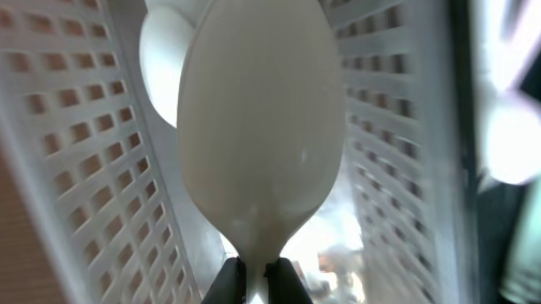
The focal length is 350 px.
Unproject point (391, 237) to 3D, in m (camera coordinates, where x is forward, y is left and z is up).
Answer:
(0.162, -0.055, -0.039)

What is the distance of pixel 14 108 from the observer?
9.8cm

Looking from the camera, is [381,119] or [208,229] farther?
[208,229]

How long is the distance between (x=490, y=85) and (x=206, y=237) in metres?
0.171

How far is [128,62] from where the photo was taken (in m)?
0.174

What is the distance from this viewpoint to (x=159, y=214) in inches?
7.04

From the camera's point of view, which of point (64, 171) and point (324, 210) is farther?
point (324, 210)

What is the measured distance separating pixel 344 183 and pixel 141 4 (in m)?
0.141

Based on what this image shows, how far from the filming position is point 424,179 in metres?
0.117

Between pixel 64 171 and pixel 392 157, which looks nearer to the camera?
pixel 64 171

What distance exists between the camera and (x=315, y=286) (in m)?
0.212

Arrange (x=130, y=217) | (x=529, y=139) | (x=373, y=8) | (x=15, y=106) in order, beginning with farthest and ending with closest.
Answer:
(x=529, y=139), (x=130, y=217), (x=373, y=8), (x=15, y=106)

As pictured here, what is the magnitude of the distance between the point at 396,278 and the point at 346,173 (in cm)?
5.9

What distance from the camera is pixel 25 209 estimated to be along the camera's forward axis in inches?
7.77

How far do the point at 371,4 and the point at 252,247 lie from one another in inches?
3.80

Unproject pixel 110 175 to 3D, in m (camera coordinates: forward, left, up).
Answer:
(0.142, 0.067, -0.010)

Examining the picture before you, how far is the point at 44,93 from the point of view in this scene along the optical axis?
112 mm

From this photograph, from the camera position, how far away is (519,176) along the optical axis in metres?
0.192

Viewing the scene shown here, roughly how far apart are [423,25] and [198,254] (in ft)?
0.544

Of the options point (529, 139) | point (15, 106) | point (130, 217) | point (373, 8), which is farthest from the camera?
point (529, 139)

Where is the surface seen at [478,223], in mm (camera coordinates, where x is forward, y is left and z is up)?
(202, -118, -40)

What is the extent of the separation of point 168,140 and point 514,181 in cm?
18.9

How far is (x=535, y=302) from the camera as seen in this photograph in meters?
0.207
